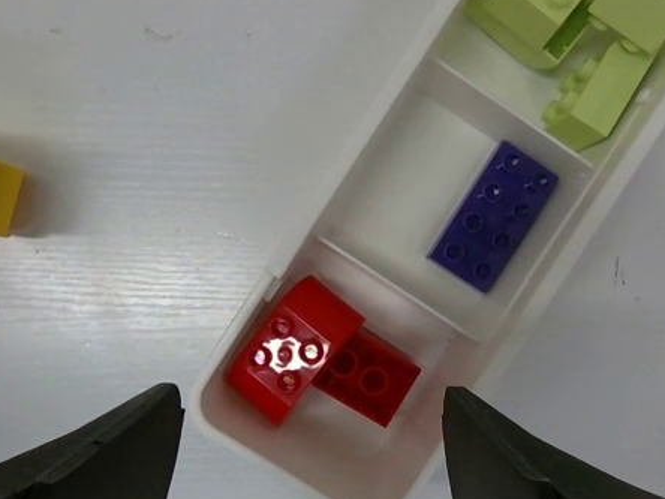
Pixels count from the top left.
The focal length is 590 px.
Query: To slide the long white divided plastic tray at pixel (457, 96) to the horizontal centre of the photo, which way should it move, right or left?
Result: left
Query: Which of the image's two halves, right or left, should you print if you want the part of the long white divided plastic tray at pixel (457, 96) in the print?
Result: right
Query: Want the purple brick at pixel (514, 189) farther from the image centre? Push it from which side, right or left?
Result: left
